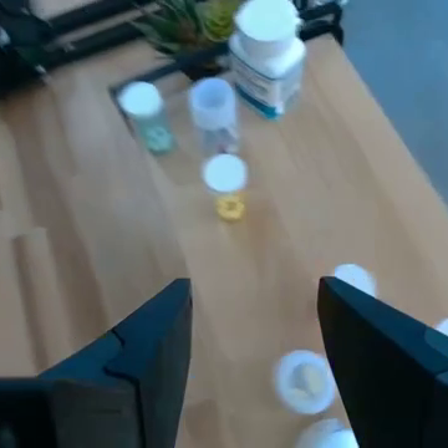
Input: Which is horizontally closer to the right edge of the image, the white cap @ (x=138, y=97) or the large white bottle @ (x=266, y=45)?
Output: the large white bottle
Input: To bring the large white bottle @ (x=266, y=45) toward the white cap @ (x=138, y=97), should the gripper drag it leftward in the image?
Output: yes
